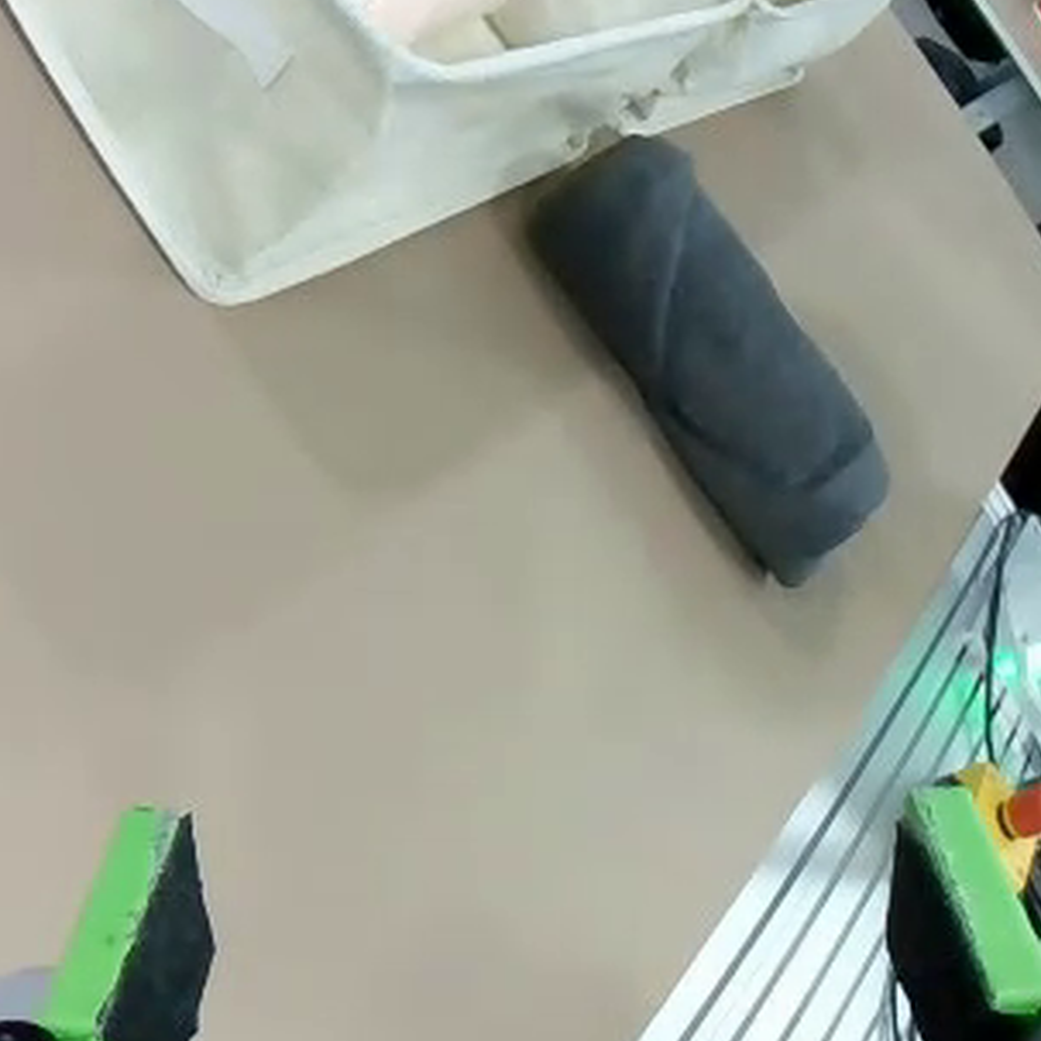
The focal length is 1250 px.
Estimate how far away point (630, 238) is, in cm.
54.8
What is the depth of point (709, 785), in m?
0.517
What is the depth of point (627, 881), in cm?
46.6
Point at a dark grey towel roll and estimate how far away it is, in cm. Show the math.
Location: (764, 424)
Endpoints: (587, 170), (844, 540)
Span in the image = √((844 − 587)² + (540 − 170)²) = 450 px
Physical span ≈ 20.5 cm
Distance = focal length × physical span ÷ span in the image = 1250 × 20.5 ÷ 450 = 56.9 cm
